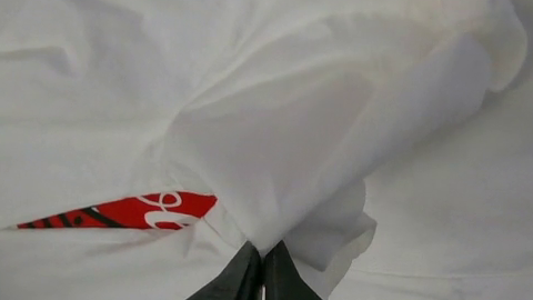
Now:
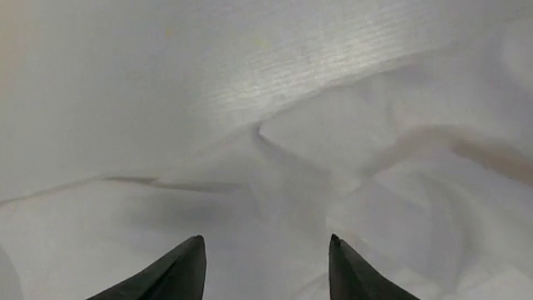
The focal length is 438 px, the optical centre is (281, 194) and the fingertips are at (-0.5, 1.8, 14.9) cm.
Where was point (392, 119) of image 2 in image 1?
out of view
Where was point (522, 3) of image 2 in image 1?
out of view
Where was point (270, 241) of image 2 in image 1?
[92, 111]
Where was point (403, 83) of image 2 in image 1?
out of view
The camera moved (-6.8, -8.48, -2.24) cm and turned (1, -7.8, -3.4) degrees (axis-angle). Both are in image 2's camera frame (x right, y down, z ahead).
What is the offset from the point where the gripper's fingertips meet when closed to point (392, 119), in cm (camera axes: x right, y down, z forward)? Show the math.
In image 1: out of view, so can't triangulate
Estimated depth ≈ 24.1 cm
Right of the camera = (x − centre x) × depth ÷ focal length = (392 − 281) × 24.1 ÷ 438 = 6.1 cm
Down from the camera = (y − centre y) × depth ÷ focal length = (119 − 194) × 24.1 ÷ 438 = -4.1 cm
From the fingertips = (right, down, depth) − fingertips = (6.1, -4.1, 24.1) − (-0.5, 1.8, 14.9) = (6.6, -5.9, 9.2) cm
Is that point where the fingertips would close? no
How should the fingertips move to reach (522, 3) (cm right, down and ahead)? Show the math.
In image 1: out of view, so can't triangulate
Estimated depth ≈ 20.8 cm
Right of the camera ≈ 11.6 cm
Down from the camera ≈ -9.2 cm
From the fingertips = (right, down, depth) − fingertips = (11.6, -9.2, 20.8) − (-0.5, 1.8, 14.9) = (12.1, -11.0, 5.9) cm
Is that point where the fingertips would close? no
